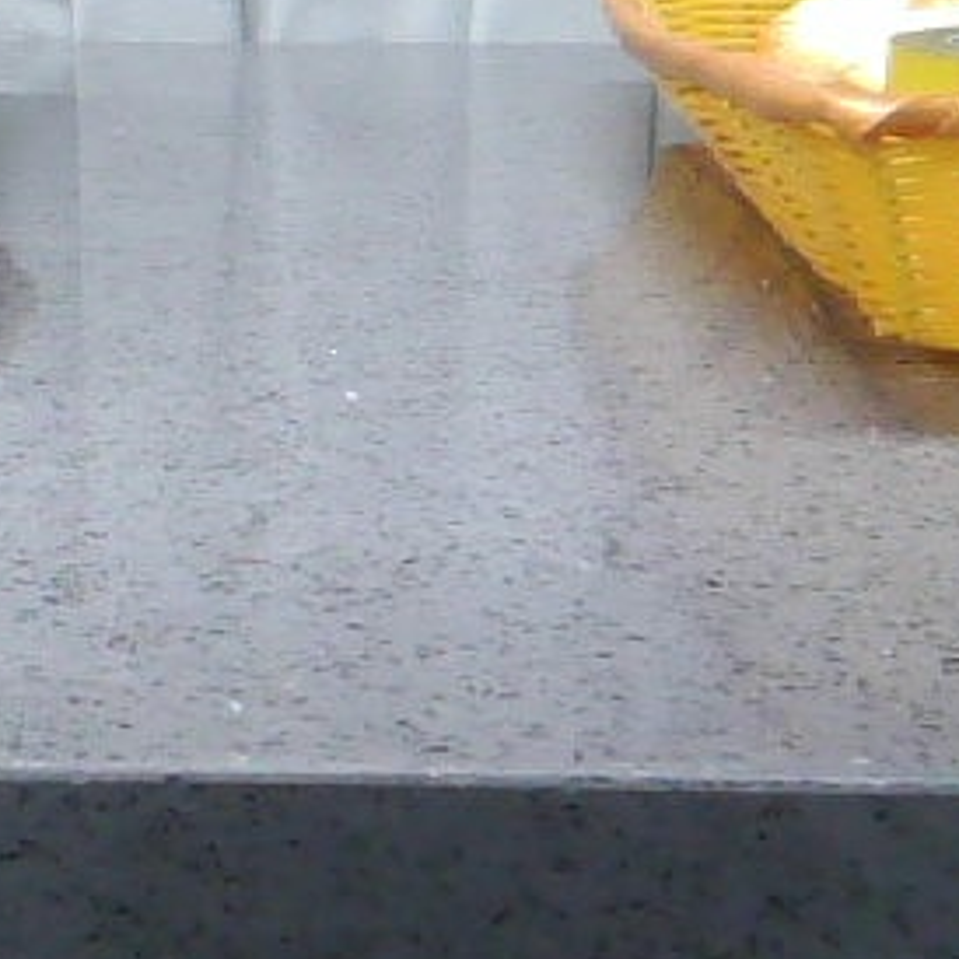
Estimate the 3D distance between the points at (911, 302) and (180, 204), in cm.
53.7
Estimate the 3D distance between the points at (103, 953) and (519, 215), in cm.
65.8
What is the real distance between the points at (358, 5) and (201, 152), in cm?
10.4
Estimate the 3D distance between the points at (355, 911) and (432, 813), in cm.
2.1
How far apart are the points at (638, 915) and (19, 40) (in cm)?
67.7
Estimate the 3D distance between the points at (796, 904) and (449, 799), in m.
0.055
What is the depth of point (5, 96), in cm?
84.6
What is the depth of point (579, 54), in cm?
83.3
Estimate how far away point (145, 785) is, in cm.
25.2
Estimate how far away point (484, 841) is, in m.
0.253
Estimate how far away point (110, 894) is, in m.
0.259
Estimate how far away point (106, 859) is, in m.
0.257
